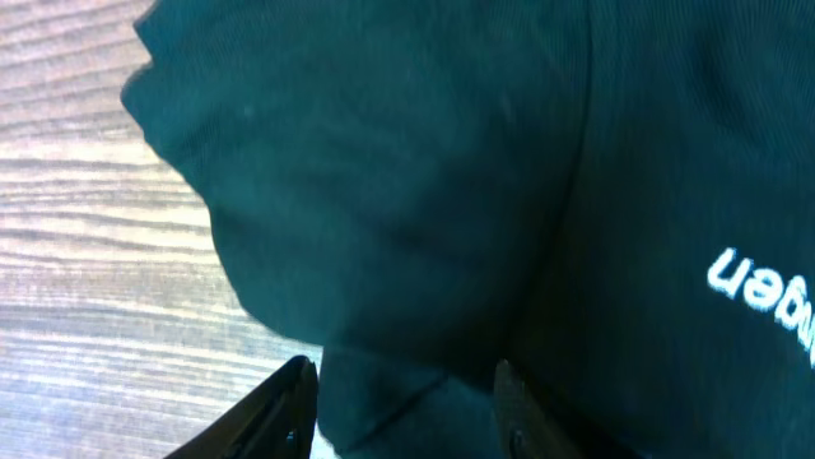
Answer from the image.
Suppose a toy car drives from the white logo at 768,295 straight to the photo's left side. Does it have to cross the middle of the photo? yes
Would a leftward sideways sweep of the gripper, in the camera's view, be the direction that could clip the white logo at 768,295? no
